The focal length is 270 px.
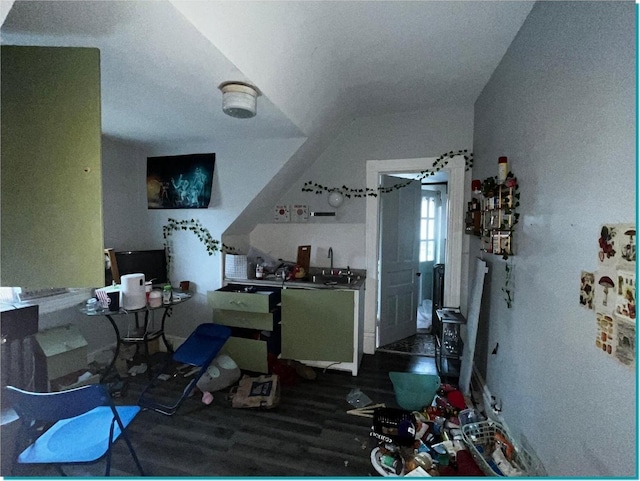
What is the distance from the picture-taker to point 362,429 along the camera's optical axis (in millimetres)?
1777

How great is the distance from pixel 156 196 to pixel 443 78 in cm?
280

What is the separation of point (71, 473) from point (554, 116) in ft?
9.90

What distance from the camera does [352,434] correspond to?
1.73 metres

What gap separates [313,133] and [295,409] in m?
2.20

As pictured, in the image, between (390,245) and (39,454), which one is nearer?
(39,454)

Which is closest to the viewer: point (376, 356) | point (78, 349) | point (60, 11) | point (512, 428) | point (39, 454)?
point (60, 11)

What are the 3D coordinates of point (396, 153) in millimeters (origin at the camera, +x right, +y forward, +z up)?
(781, 2756, 888)

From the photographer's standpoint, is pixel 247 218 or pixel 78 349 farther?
pixel 247 218

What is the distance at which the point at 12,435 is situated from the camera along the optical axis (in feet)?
4.47

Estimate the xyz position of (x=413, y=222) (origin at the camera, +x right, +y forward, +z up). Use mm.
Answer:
(1129, 3262, 217)

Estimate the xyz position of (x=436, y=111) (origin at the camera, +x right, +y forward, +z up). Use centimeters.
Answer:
(114, 263, 126)

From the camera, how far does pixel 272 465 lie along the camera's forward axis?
1500mm

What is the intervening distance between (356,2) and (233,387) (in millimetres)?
2647

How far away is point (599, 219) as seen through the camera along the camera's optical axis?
2.96ft

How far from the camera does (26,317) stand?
1684 millimetres

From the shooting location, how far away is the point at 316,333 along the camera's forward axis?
7.82 feet

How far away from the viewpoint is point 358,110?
266cm

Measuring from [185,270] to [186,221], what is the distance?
50 cm

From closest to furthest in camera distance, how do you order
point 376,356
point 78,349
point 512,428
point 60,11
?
point 60,11, point 512,428, point 78,349, point 376,356

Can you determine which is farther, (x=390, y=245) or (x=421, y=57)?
(x=390, y=245)

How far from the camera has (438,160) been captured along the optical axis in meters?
2.63

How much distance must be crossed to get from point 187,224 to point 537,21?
2.93m
